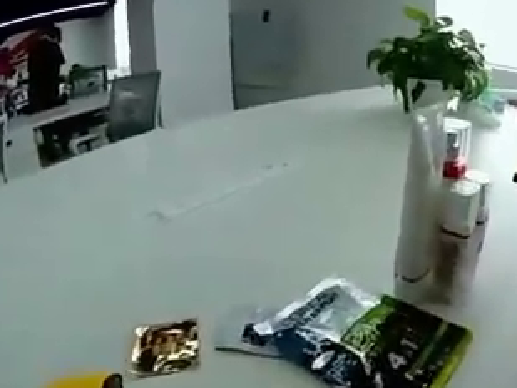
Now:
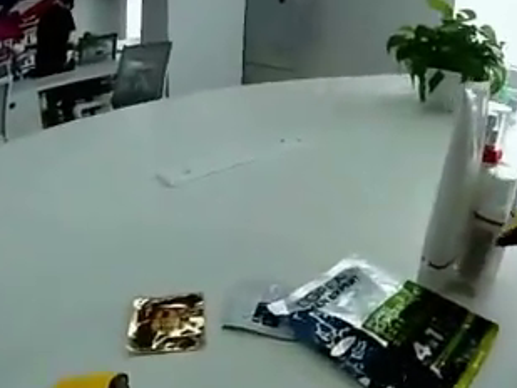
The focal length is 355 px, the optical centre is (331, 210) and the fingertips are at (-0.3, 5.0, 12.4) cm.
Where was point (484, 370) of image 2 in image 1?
[458, 375]
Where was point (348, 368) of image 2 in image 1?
[328, 379]
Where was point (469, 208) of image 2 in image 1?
[434, 223]
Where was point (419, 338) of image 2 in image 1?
[394, 349]
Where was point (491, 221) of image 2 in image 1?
[456, 234]
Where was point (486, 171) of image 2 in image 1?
[447, 187]
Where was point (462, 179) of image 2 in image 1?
[424, 197]
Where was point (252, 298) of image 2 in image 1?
[240, 321]
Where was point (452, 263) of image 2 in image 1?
[425, 275]
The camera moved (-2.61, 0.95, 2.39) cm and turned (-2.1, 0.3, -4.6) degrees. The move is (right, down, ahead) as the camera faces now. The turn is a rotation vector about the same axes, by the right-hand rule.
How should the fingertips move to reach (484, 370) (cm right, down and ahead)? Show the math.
In image 1: (458, 375)
Lens distortion: too large to triangulate
Estimated depth: about 23.2 cm
Right of the camera: about 11.6 cm
Down from the camera: about 12.2 cm
Offset = (right, down, depth) - fingertips = (11.6, 12.2, 23.2) - (-0.3, 5.0, 12.4) = (11.9, 7.2, 10.8) cm
Is that point where the fingertips would close? no
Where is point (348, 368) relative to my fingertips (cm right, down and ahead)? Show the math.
In image 1: (328, 379)
Lens distortion: too large to triangulate
Estimated depth: about 23.2 cm
Right of the camera: about 1.2 cm
Down from the camera: about 11.1 cm
Offset = (right, down, depth) - fingertips = (1.2, 11.1, 23.2) - (-0.3, 5.0, 12.4) = (1.5, 6.1, 10.8) cm
Is that point where the fingertips would close? no
